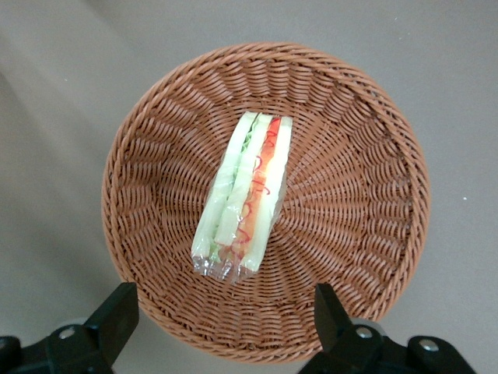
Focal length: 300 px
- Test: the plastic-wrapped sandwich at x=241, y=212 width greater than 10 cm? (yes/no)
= no
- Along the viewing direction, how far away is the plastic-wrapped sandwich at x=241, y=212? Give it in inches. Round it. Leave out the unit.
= 8
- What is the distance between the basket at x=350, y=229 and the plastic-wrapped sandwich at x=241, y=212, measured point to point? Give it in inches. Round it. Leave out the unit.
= 6
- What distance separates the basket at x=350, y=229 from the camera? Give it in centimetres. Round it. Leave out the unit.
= 30
